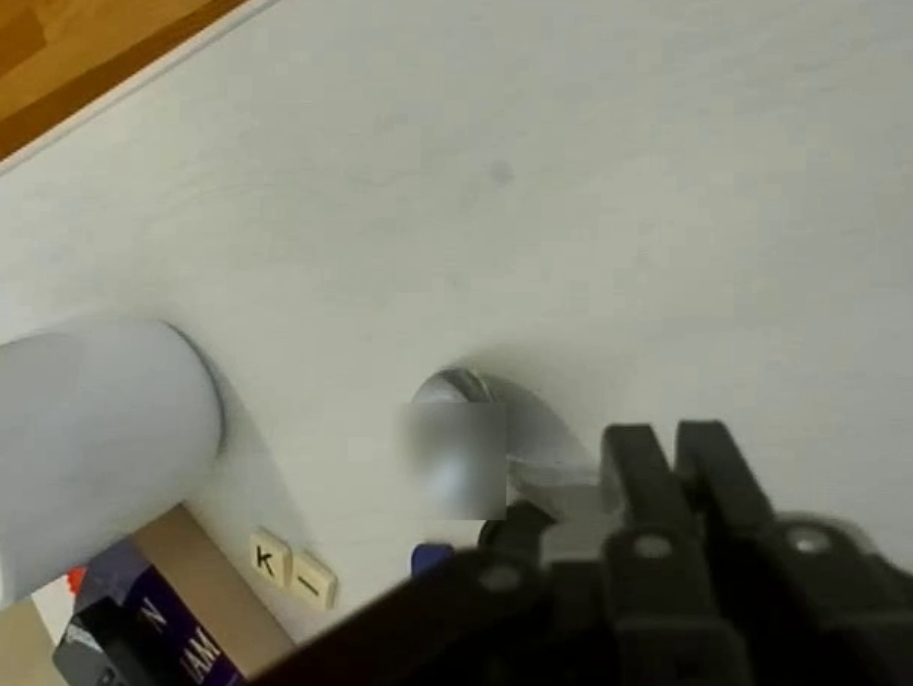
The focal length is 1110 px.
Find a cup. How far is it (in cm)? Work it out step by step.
Pixel: (42, 445)
Edges: (9, 342), (94, 555)
Size in the image = √((94 − 9)² + (555 − 342)²) = 229 px
Real size ≈ 7.7 cm
Distance = focal length × real size ÷ size in the image = 1110 × 7.7 ÷ 229 = 37.3 cm
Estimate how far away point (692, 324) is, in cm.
26.2
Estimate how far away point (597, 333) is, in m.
0.282
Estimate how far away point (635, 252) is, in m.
0.265
